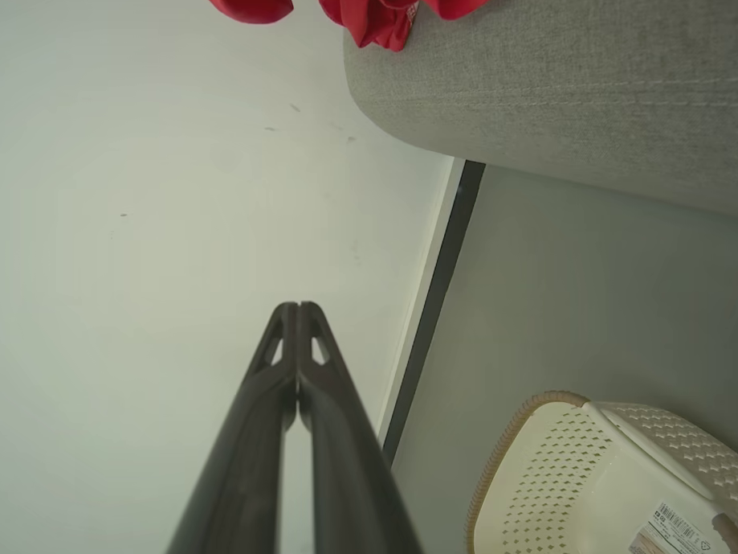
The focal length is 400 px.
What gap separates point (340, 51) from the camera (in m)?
0.562

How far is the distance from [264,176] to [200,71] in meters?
0.162

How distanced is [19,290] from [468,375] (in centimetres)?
76.5

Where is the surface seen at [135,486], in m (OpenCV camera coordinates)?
(-0.503, 0.454, 0.743)

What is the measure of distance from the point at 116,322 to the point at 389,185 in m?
0.515

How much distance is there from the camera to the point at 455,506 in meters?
0.719

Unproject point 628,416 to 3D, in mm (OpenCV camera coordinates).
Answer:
(233, 126, 369)

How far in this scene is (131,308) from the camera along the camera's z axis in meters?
0.600

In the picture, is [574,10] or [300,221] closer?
[574,10]

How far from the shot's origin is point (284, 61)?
542 millimetres

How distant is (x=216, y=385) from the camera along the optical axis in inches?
27.91

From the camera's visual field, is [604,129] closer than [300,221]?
Yes

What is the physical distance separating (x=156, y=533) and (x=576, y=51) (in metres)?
1.111

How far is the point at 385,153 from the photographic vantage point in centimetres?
64.2

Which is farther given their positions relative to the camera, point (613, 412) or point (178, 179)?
point (178, 179)

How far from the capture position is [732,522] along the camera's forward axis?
0.896 ft

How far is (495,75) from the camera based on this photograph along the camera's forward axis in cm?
22.4
